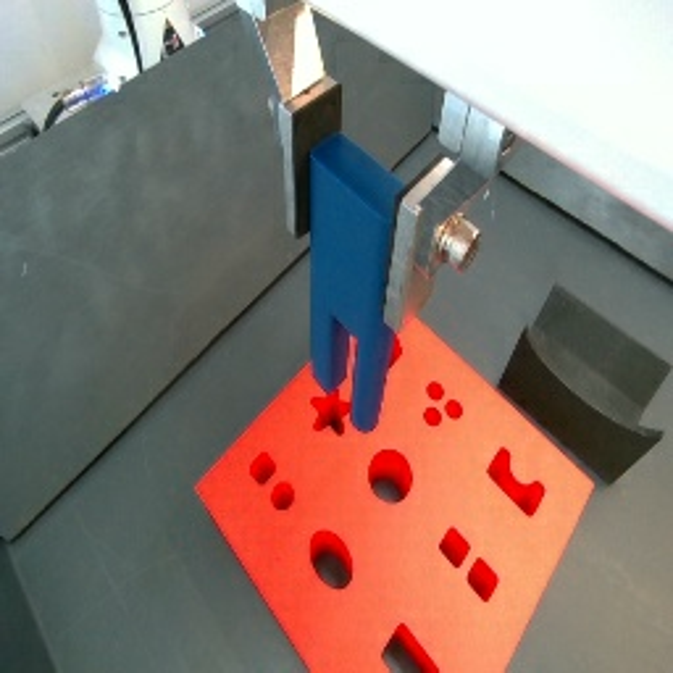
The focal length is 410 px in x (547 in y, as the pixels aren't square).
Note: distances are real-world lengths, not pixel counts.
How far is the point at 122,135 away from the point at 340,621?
1.247ft

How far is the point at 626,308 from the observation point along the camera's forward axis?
0.47 metres

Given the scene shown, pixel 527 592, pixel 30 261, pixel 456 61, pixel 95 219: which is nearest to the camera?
pixel 456 61

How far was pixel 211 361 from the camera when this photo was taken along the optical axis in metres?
0.45

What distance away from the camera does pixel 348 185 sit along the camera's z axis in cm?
13.6

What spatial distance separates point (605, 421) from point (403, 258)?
1.063 feet

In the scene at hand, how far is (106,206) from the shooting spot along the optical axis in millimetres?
389

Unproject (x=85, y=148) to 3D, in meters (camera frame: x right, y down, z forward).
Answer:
(-0.227, -0.134, 0.381)

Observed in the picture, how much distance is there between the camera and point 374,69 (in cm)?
55.3

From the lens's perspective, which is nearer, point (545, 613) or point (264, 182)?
point (545, 613)

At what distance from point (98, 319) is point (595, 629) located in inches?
18.78

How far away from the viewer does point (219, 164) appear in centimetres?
44.7

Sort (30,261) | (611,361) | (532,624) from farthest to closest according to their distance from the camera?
1. (611,361)
2. (30,261)
3. (532,624)

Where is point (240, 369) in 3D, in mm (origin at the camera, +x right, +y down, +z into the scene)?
(-95, 24, 445)

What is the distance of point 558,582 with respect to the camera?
345mm

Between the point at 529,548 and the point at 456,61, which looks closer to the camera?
the point at 456,61

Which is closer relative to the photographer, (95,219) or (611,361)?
(95,219)

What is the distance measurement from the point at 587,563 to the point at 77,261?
1.632ft

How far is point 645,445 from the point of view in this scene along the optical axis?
338mm

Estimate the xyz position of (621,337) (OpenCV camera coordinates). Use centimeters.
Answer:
(30.1, -0.1, 41.9)

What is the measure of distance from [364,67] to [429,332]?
30.6 centimetres

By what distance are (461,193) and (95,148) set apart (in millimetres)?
392

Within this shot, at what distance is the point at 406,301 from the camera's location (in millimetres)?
133
